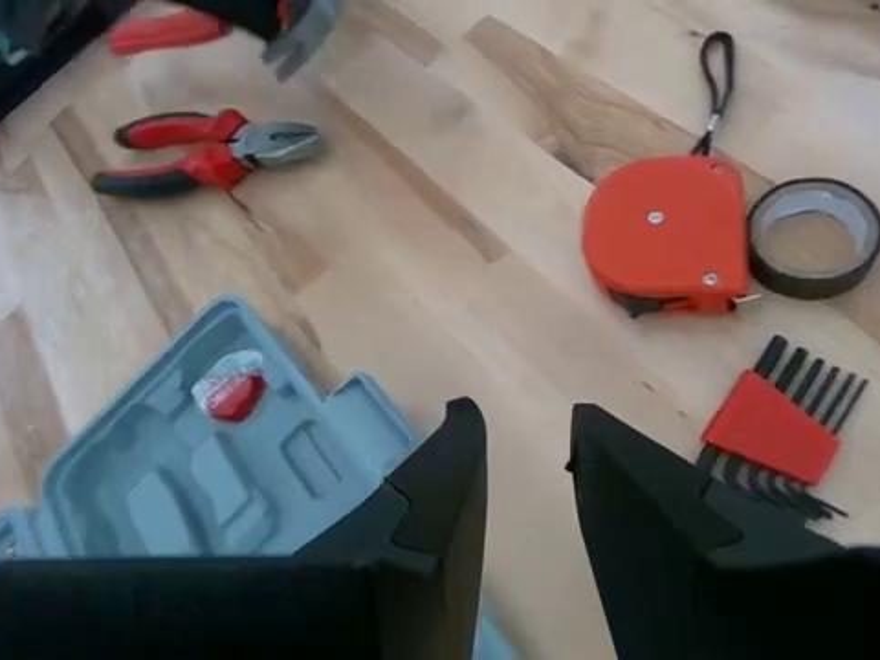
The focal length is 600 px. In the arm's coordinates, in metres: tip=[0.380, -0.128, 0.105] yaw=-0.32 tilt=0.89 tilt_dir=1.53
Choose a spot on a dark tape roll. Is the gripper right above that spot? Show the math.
Dark tape roll: pixel (805, 195)
Going straight down, the gripper lands at: (612, 528)
Error right in the picture ~ 0.082 m
Error up in the picture ~ 0.108 m
Picture right, in the arm's axes = (cos(yaw), sin(yaw)) = (cos(-0.32), sin(-0.32)) = (0.949, -0.315)
Picture up, in the arm's axes = (-sin(yaw), cos(yaw)) = (0.315, 0.949)
Move = error right * picture right + error up * picture up = 0.082 * (0.949, -0.315) + 0.108 * (0.315, 0.949) = (0.112, 0.077) m
Target = tip + move = (0.380, -0.128) + (0.112, 0.077) = (0.492, -0.051) m
Distance to move = sqrt(0.112**2 + 0.077**2) = 0.136 m
Lined up (within 0.02 m)? 0.136 >= 0.02, so no
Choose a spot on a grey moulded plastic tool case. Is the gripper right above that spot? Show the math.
Grey moulded plastic tool case: pixel (175, 483)
Going straight down, the gripper lands at: (612, 528)
Error right in the picture ~ -0.179 m
Error up in the picture ~ 0.024 m
Picture right, in the arm's axes = (cos(yaw), sin(yaw)) = (cos(-0.32), sin(-0.32)) = (0.949, -0.315)
Picture up, in the arm's axes = (-sin(yaw), cos(yaw)) = (0.315, 0.949)
Move = error right * picture right + error up * picture up = -0.179 * (0.949, -0.315) + 0.024 * (0.315, 0.949) = (-0.162, 0.079) m
Target = tip + move = (0.380, -0.128) + (-0.162, 0.079) = (0.218, -0.049) m
Distance to move = sqrt((-0.162)**2 + 0.079**2) = 0.180 m
Lined up (within 0.02 m)? 0.180 >= 0.02, so no
